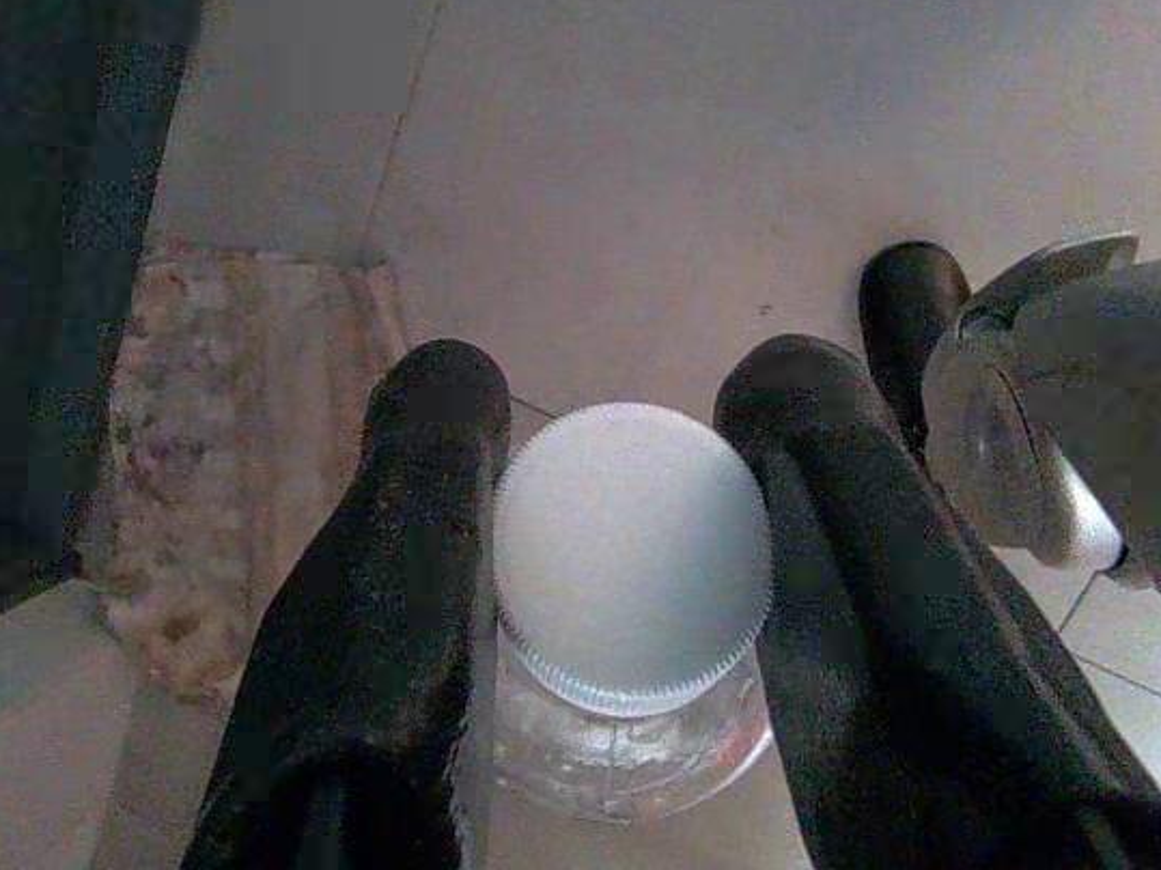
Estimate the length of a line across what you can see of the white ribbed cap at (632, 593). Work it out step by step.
Physical span ~ 2.7 cm
Endpoints: (632, 405), (632, 716)
Span in pixels = 716 - 405 = 311 px
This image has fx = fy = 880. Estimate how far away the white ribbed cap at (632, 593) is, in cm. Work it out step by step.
Distance from the camera = focal length * physical span / span in pixels = 880 * 2.7 / 311 = 7.6 cm
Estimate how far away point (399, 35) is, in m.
0.62
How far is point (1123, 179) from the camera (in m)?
0.54
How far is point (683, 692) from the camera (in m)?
0.07
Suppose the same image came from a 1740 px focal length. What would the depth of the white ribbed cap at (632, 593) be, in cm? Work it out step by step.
Distance from the camera = focal length * physical span / span in pixels = 1740 * 2.7 / 311 = 15.1 cm
